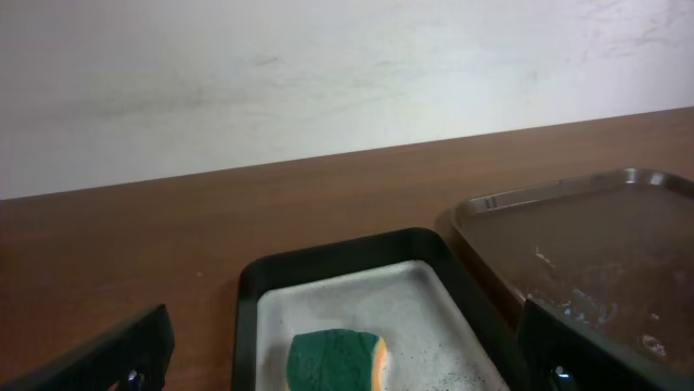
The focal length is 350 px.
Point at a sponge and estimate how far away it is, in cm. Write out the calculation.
Location: (336, 360)
Opposite edges: (287, 360), (384, 360)
Span in the image = 384 - 287 = 97 px
True span ≈ 6.6 cm
Depth = focal length × true span / span in the image = 350 × 6.6 / 97 = 23.8 cm
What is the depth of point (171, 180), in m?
0.598
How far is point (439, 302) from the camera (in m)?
0.310
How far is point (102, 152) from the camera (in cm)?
58.1
